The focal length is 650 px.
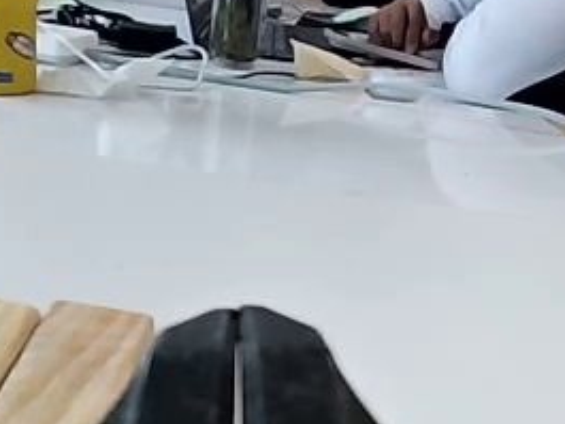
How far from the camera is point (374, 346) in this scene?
0.248 m

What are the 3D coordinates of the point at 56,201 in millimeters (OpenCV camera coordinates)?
(-121, -6, 340)

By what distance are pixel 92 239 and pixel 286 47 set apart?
0.692 metres

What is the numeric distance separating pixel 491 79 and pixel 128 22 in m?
0.450

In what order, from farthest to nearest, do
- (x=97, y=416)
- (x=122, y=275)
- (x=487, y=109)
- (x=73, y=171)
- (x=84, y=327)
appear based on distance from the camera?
(x=487, y=109)
(x=73, y=171)
(x=122, y=275)
(x=84, y=327)
(x=97, y=416)

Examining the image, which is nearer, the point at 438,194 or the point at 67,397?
the point at 67,397

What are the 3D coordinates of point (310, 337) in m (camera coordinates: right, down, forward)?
(0.004, 0.017, 0.085)

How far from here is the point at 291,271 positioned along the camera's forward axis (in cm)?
29.8

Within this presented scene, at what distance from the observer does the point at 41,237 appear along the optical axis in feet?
0.967

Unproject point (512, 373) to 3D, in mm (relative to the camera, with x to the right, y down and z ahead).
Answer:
(85, 61, 244)

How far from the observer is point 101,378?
165mm

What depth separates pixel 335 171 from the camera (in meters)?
0.459

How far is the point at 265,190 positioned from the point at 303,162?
2.87 inches

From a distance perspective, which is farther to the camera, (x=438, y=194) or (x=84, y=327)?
(x=438, y=194)

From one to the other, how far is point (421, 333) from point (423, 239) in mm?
104

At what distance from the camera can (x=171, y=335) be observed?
0.085 metres

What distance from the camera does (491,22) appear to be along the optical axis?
757mm

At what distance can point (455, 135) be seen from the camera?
612 mm

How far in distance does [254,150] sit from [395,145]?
128mm

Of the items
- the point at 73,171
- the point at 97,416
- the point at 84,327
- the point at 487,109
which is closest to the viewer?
the point at 97,416

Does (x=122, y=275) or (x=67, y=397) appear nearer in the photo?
(x=67, y=397)

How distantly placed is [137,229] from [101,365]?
6.14 inches

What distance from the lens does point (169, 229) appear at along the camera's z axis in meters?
0.327
